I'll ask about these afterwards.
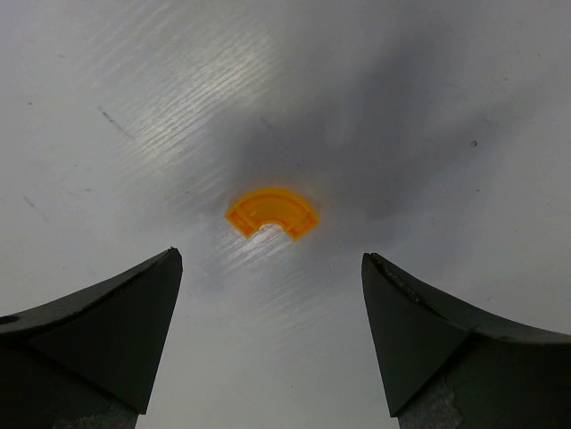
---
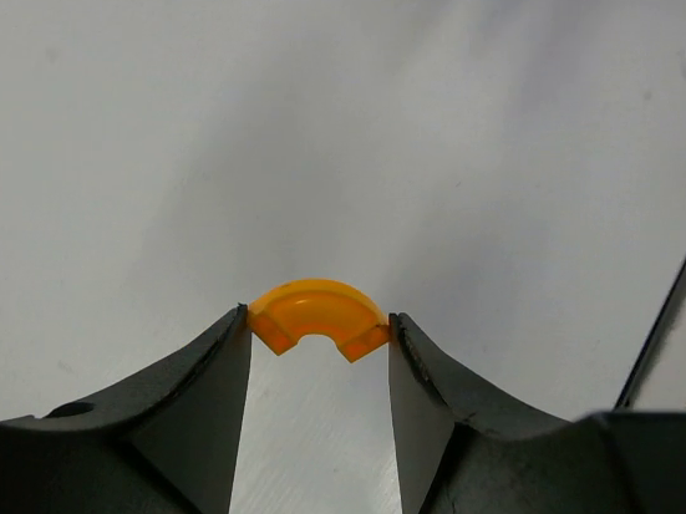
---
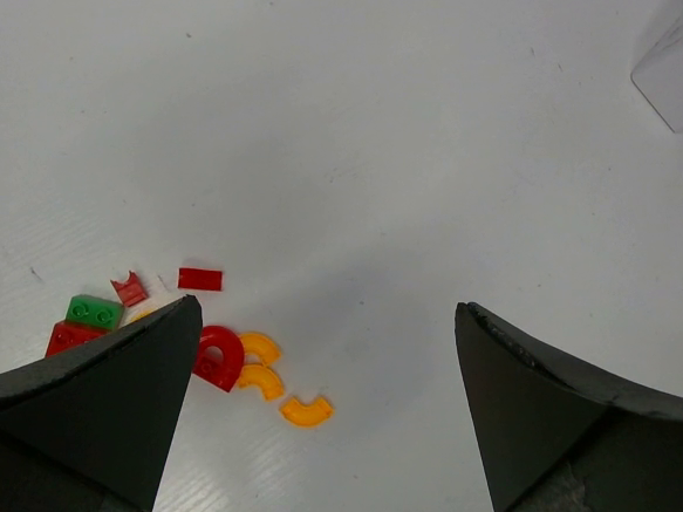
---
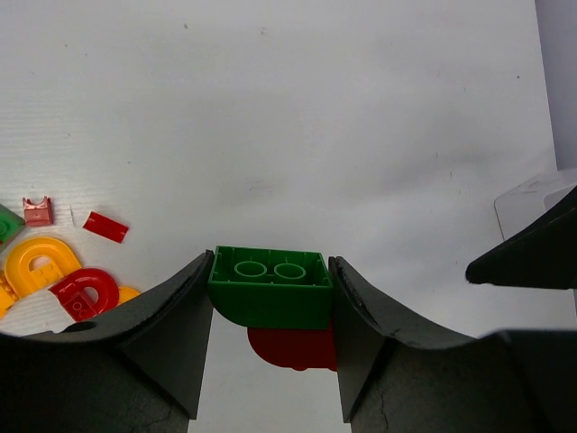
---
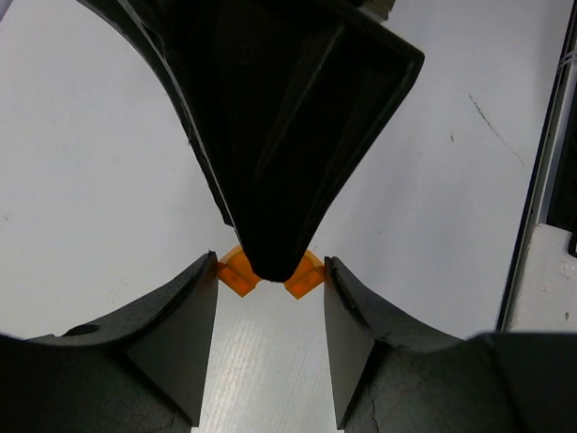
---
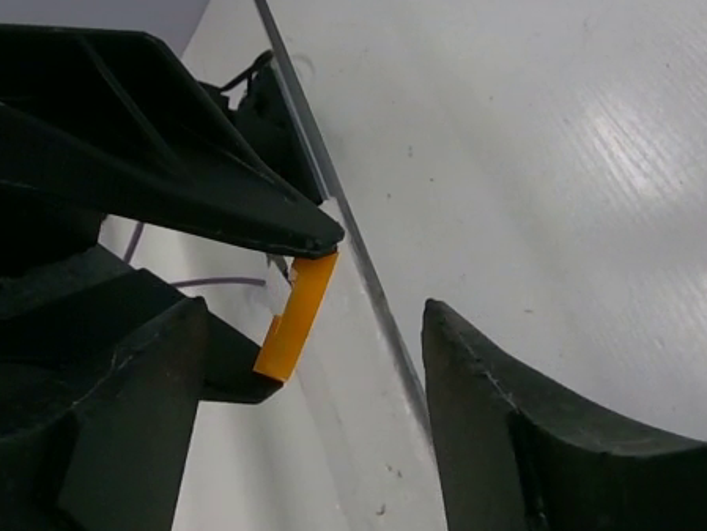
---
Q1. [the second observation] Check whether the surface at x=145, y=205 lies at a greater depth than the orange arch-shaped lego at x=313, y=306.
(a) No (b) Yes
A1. (b)

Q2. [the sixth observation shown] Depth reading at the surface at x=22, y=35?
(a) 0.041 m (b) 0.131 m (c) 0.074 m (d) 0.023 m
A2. (b)

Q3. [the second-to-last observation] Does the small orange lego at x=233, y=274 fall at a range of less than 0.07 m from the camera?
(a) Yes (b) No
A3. (b)

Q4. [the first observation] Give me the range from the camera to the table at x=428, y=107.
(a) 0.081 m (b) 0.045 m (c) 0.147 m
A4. (c)

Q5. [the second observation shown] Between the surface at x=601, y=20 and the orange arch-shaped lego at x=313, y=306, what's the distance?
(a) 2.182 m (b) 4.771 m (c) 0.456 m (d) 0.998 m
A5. (c)

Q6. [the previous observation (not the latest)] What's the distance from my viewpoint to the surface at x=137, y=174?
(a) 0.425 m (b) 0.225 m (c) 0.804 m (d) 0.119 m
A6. (a)

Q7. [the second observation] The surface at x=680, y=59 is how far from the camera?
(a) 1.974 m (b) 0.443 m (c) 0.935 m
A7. (b)

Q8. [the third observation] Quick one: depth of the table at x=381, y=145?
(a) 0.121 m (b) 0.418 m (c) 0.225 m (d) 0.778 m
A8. (b)

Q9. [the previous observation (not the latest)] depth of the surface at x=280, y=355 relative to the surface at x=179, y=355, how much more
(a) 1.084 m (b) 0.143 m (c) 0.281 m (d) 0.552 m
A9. (c)

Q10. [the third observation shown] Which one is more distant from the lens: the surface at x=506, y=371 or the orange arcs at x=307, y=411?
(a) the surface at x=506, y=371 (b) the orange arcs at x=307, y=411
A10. (b)

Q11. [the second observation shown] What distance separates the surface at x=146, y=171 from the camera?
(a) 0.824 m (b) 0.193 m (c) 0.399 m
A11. (c)

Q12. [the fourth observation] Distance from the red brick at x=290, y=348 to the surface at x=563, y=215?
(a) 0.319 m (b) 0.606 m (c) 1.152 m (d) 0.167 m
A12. (d)

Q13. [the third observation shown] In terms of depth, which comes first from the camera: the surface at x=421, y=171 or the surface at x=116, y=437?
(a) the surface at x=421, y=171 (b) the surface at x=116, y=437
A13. (b)

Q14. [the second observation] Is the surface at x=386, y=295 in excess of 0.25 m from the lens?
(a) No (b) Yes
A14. (b)

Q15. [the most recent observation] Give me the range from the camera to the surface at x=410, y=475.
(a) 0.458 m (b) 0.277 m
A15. (a)

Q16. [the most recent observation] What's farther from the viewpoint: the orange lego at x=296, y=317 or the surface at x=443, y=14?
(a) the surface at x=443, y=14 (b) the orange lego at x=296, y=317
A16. (a)

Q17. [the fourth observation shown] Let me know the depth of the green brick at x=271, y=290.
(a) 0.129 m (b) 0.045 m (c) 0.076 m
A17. (a)

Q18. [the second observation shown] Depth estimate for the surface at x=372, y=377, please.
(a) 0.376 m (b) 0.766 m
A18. (a)

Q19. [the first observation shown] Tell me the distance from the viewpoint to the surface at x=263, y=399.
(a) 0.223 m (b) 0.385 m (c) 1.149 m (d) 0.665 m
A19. (a)

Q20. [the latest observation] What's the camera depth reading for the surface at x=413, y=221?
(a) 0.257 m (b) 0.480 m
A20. (b)

